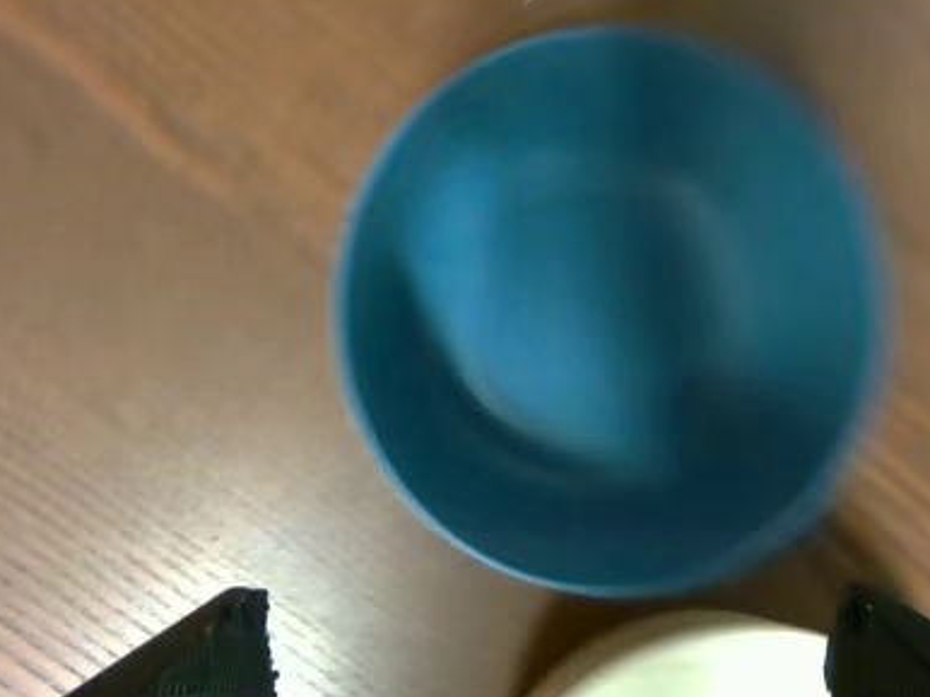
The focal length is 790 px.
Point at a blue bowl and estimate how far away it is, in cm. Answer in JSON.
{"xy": [610, 314], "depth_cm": 29.6}
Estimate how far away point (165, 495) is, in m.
0.272
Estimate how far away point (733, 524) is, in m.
0.257
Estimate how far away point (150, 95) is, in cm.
27.2
